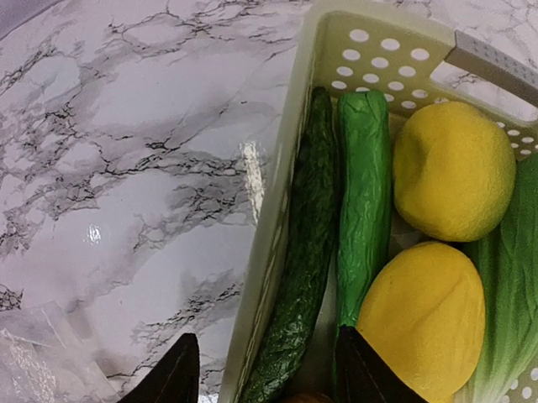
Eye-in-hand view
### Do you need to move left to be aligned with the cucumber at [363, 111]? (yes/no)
no

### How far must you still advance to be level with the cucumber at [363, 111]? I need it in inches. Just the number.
3.3

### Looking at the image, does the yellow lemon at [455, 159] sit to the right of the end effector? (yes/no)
yes

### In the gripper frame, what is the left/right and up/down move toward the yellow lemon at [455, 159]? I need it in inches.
3.4 to the right, then 2.2 up

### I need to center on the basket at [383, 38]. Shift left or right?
right

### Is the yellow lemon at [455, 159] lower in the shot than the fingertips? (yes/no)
no

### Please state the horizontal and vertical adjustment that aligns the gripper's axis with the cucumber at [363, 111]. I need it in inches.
2.1 to the right, then 2.7 up

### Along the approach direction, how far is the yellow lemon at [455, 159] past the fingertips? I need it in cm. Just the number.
4.5

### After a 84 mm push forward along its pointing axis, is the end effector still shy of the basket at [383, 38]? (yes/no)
no

